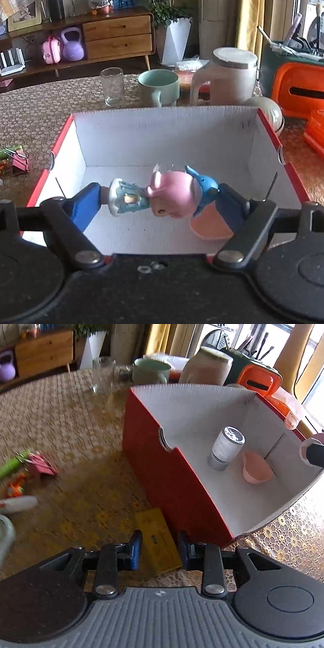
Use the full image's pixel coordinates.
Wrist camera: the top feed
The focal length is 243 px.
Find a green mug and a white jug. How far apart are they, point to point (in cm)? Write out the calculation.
Green mug: pixel (159, 87), depth ≈ 44.7 cm
White jug: pixel (226, 78), depth ≈ 41.2 cm
Gap across the image ≈ 11.9 cm
Depth gap = 44.7 - 41.2 = 3.5 cm
Total distance = sqrt(gap across the image^2 + depth gap^2) = sqrt(11.9^2 + 3.5^2) = 12.4 cm
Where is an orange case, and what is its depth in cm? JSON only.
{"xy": [307, 90], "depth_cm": 40.7}
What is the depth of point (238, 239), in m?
0.065
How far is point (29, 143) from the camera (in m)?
0.447
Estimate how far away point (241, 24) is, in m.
1.448
